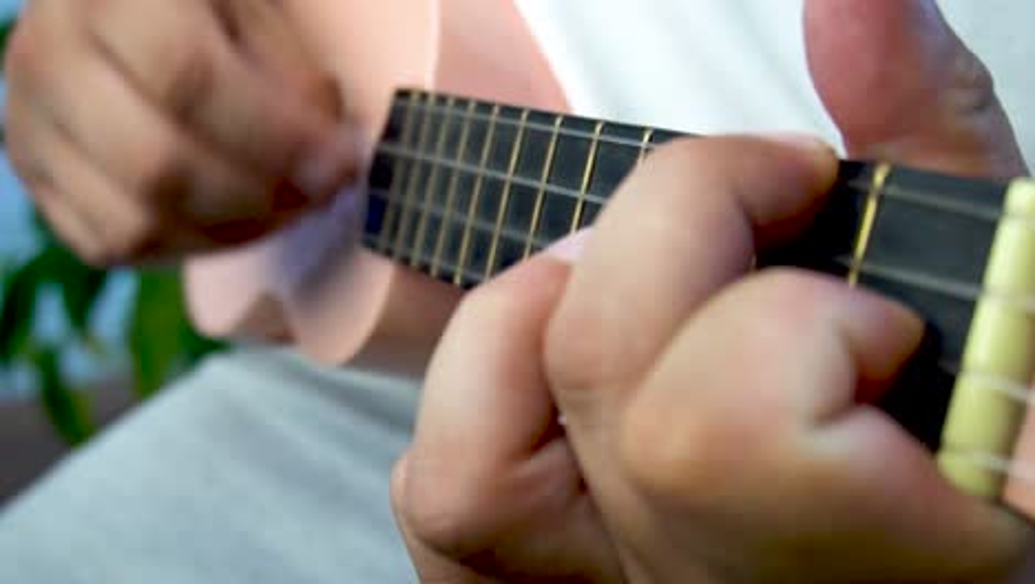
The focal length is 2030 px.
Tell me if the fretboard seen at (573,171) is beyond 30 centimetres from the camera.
yep
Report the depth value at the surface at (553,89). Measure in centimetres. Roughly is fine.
47 centimetres, roughly.
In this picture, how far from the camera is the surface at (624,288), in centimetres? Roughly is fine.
Depth: 28 centimetres.
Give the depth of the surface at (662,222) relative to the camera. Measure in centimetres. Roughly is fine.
The camera is 28 centimetres from the surface at (662,222).
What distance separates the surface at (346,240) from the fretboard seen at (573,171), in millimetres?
It's about 169 millimetres.
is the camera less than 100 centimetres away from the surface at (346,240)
yep
